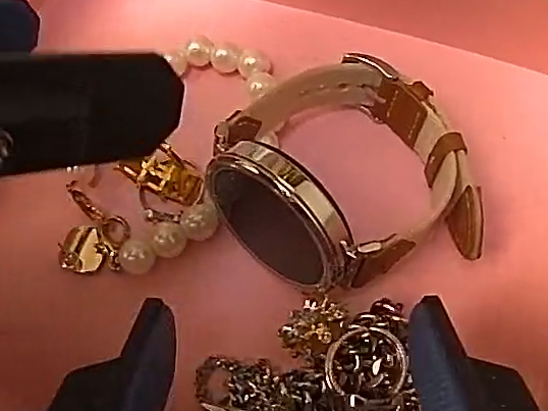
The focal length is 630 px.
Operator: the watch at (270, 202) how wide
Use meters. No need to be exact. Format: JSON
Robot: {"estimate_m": 0.06}
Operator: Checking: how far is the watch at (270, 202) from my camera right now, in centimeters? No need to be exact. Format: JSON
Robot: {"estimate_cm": 14}
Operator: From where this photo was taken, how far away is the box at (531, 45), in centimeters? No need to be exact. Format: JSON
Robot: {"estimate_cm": 17}
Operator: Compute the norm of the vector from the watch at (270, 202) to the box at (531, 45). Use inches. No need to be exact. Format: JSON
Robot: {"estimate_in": 4}
